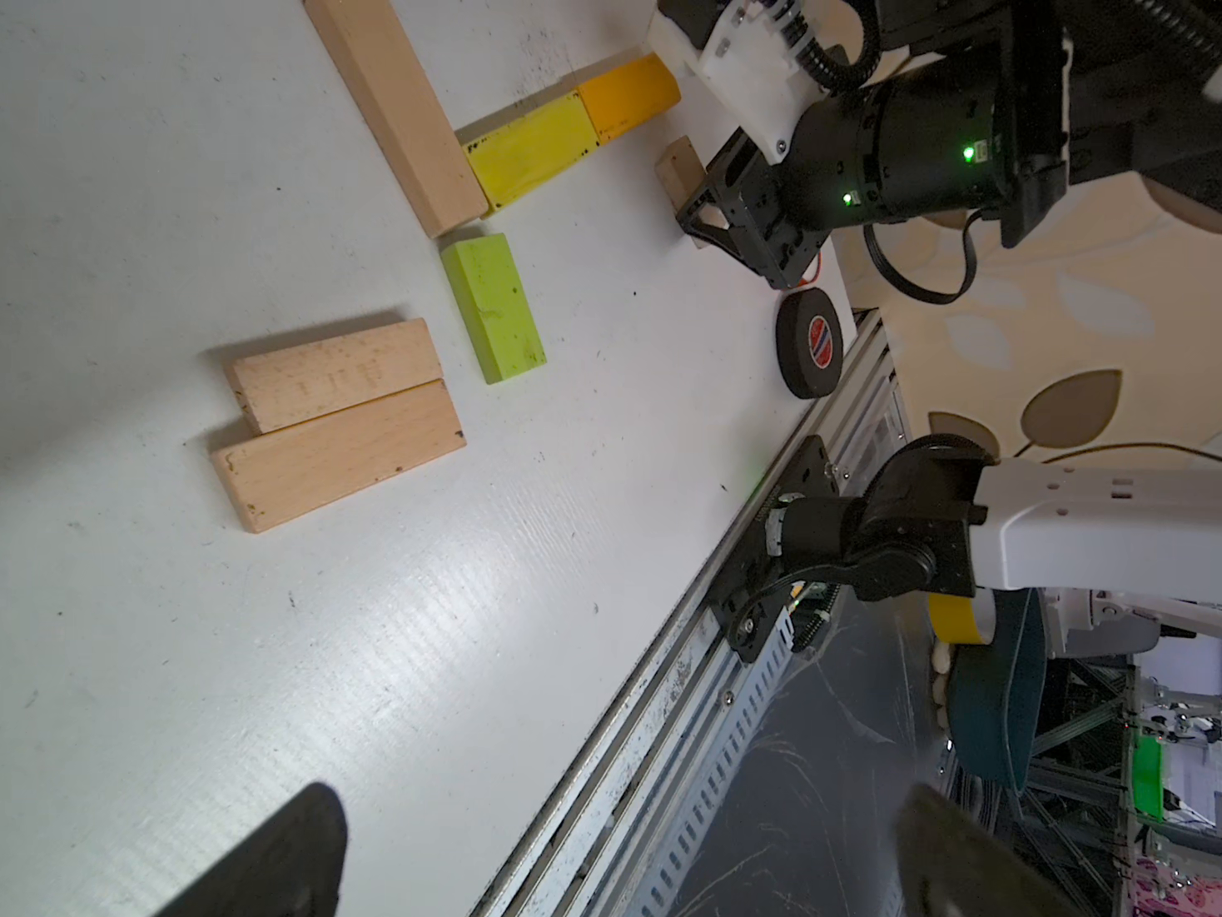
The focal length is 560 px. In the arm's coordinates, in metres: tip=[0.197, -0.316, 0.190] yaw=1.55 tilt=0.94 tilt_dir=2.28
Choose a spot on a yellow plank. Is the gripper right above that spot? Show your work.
Yellow plank: at (549, 140)
Going straight down, the gripper lands at: (307, 673)
Gap right in the picture ≈ 0.093 m
Gap up in the picture ≈ 0.239 m
Picture right, in the arm's axes = (cos(yaw), sin(yaw)) = (cos(1.55), sin(1.55)) = (0.021, 1.000)
Picture up, in the arm's axes = (-sin(yaw), cos(yaw)) = (-1.000, 0.021)
Move = gap right × picture right + gap up × picture up = 0.093 × (0.021, 1.000) + 0.239 × (-1.000, 0.021) = (-0.237, 0.098) m
Target = tip + move = (0.197, -0.316) + (-0.237, 0.098) = (-0.040, -0.218) m
Length of the move = √((-0.237)² + 0.098²) = 0.256 m
Lined up (within 0.02 m)? 0.256 ≥ 0.02, so no
